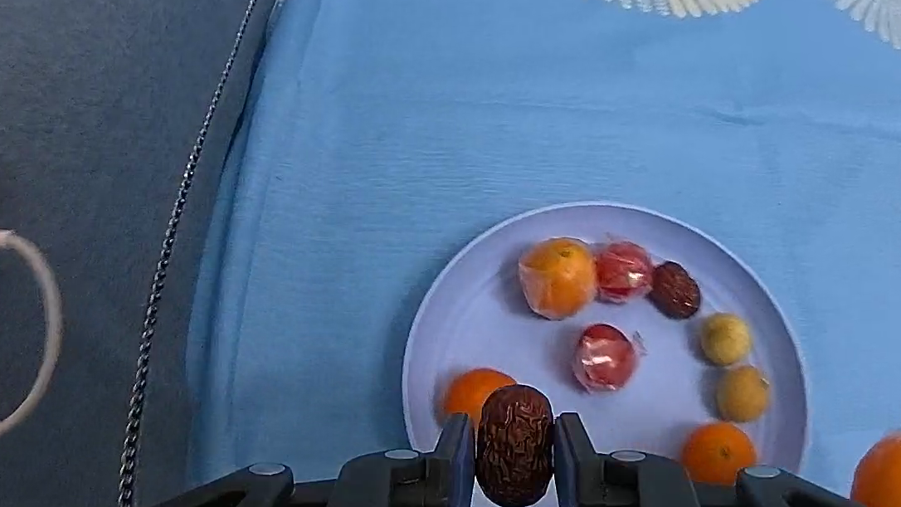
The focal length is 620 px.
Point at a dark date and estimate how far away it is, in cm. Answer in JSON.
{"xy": [673, 289], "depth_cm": 31.3}
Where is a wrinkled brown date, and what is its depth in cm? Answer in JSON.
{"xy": [515, 456], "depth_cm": 12.9}
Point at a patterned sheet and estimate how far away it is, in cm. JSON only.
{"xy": [701, 96], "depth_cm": 40.9}
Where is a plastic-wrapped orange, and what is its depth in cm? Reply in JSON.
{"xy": [899, 481], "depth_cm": 15.5}
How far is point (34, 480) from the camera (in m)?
0.154
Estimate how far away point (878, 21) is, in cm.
48.6
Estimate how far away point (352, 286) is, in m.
0.314
